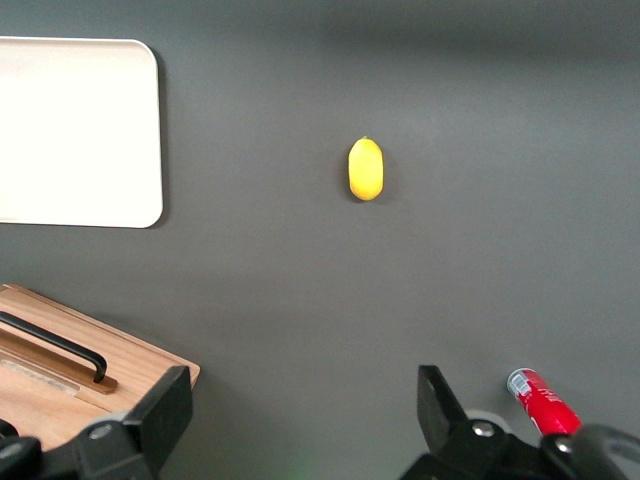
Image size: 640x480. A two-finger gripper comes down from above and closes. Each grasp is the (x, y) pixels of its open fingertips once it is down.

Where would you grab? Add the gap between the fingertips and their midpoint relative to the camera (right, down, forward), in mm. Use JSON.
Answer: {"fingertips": [[342, 168], [388, 168]], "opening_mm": 66, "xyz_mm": [58, -103, 554]}

